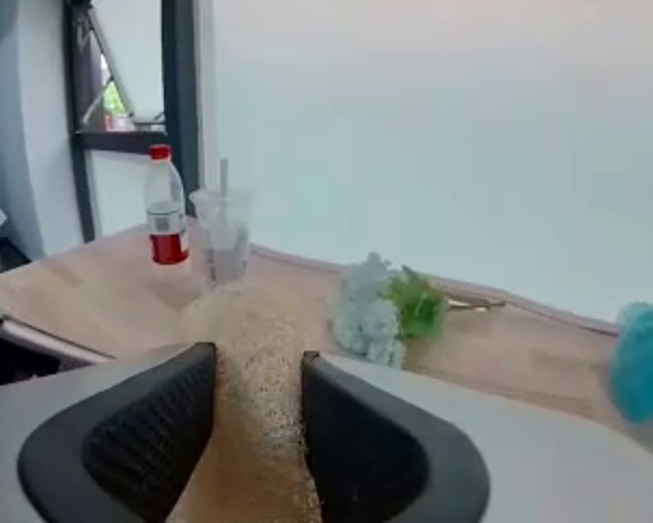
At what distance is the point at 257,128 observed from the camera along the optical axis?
3.050 feet

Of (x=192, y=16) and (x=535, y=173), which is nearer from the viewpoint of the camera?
(x=535, y=173)

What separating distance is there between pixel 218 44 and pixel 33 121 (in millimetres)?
1043

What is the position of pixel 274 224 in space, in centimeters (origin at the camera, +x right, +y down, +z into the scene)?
(-16.8, -11.7, 105.1)

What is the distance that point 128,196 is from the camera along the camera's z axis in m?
1.281

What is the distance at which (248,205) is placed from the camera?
41.9 cm

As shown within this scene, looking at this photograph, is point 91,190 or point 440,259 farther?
point 91,190

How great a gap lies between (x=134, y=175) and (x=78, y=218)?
0.564m

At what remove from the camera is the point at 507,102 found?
0.666 metres

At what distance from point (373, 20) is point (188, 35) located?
0.618m

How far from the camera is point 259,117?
35.84 inches

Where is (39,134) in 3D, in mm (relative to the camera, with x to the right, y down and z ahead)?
(-1347, -540, 1075)

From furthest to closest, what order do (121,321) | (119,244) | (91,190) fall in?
(91,190) → (119,244) → (121,321)

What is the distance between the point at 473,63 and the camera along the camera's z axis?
0.653 meters

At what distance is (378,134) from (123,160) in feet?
3.633

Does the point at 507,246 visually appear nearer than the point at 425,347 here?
No

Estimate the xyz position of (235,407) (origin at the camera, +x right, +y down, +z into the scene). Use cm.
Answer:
(-2.9, 5.1, 10.7)

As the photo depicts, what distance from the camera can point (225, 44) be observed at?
84.3cm

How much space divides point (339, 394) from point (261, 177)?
3.211ft

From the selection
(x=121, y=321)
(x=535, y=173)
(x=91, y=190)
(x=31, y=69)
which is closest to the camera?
(x=121, y=321)

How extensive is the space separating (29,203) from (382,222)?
5.369ft

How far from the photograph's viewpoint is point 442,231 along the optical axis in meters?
0.857

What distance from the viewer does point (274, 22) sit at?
76.2cm
